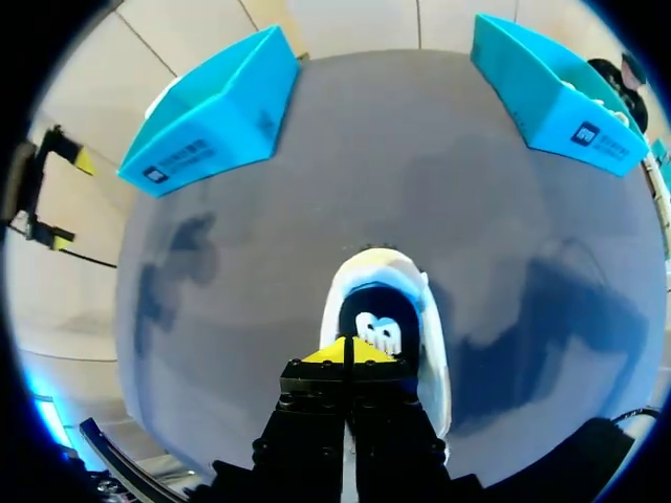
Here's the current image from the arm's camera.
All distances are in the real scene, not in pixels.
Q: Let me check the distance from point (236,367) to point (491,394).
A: Roughly 32.1 cm.
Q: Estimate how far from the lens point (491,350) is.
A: Roughly 19.2 cm.
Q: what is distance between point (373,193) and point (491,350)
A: Roughly 23.1 cm.
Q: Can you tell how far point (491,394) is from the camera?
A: Roughly 17.9 cm.
